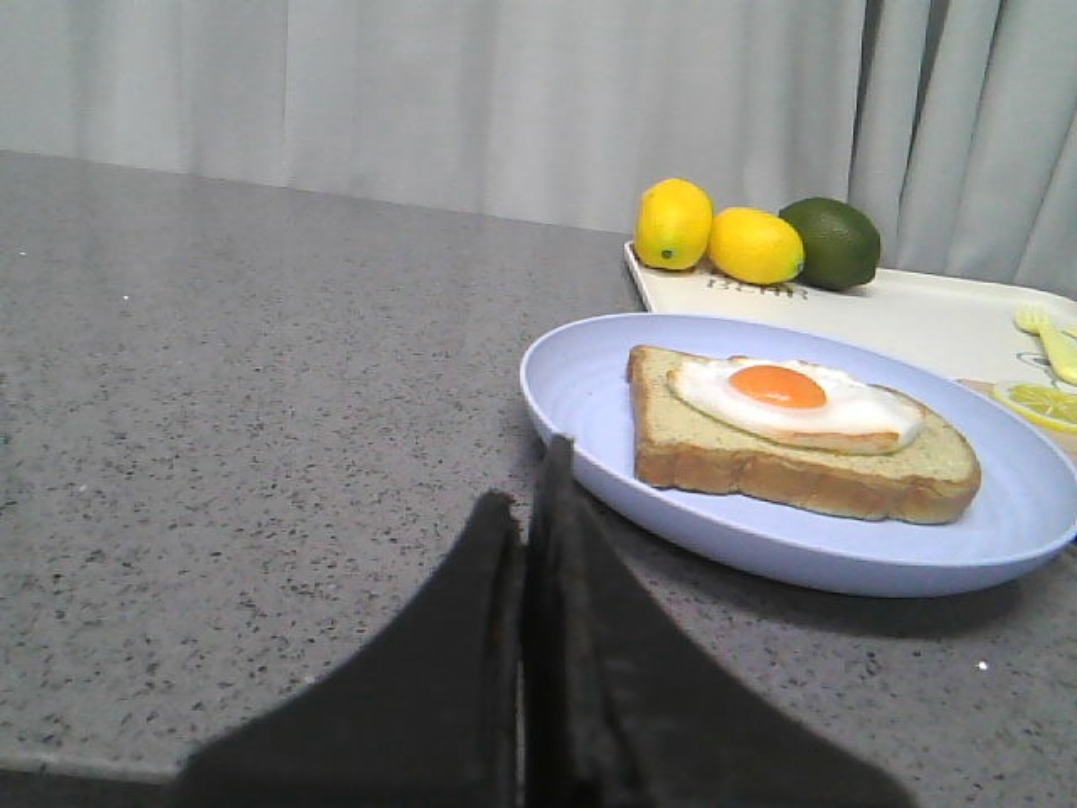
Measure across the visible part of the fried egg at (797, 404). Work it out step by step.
Real size: about 10.3 cm
Opposite edges: (669, 380), (920, 427)
Apparent size = sqrt((920 - 669)^2 + (427 - 380)^2) = 255 px
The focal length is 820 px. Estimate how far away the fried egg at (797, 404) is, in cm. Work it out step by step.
Depth = focal length * real size / apparent size = 820 * 10.3 / 255 = 33.1 cm
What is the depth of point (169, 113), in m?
0.738
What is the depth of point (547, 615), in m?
0.097
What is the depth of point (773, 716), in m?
0.068
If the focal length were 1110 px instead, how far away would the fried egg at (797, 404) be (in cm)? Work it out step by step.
Depth = focal length * real size / apparent size = 1110 * 10.3 / 255 = 44.8 cm
